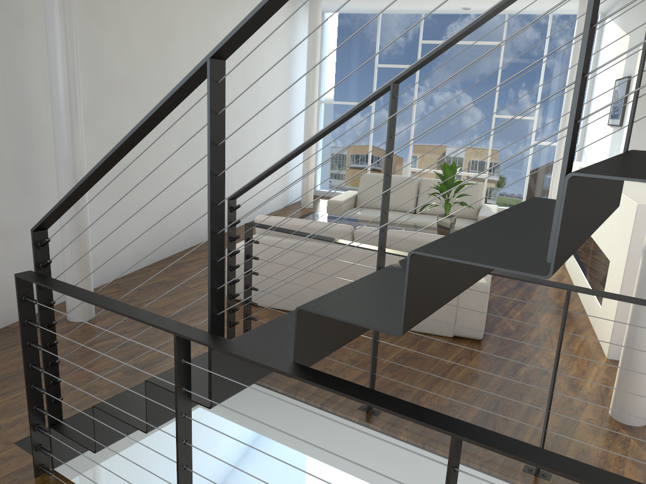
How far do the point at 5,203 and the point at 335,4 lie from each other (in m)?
4.94

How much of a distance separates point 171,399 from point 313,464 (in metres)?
5.12

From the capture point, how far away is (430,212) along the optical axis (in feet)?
18.6

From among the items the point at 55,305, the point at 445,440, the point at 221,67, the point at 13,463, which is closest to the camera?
the point at 221,67

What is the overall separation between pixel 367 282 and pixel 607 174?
2.12 feet

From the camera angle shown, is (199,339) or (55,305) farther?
(55,305)

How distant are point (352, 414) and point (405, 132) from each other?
564cm

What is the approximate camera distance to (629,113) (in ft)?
15.1

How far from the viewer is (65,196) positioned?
156 centimetres

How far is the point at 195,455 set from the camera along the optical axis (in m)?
5.28

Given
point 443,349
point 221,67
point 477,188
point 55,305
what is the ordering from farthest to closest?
point 477,188, point 55,305, point 443,349, point 221,67

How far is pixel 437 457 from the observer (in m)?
2.13

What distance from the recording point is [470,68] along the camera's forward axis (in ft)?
22.9

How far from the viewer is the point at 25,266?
3107 mm

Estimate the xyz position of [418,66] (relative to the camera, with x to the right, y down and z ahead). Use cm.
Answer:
(31, -63, 184)

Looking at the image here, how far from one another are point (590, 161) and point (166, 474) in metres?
5.33

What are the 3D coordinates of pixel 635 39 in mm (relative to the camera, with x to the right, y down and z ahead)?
(2635, -1833, 4714)

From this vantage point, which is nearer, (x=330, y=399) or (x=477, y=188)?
(x=330, y=399)

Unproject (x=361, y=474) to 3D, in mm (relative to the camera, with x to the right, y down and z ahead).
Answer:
(161, 919, 2353)

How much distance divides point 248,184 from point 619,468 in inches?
70.4

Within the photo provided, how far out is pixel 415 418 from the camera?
1003 millimetres

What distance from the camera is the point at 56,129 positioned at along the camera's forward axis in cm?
287

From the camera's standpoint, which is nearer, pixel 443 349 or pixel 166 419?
pixel 166 419
